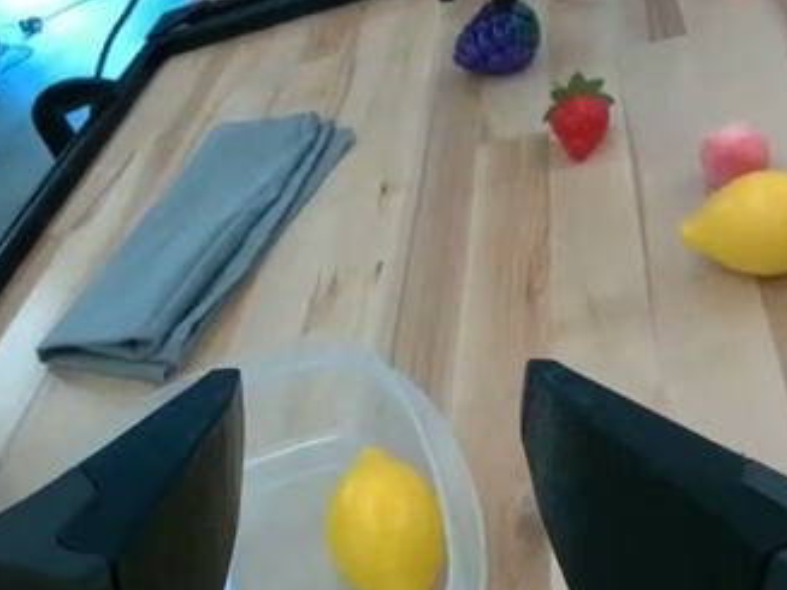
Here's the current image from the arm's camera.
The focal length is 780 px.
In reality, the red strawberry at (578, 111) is 3.9 centimetres wide.
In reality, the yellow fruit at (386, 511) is 4.4 centimetres wide.
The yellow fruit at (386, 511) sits 26.9 centimetres from the camera.
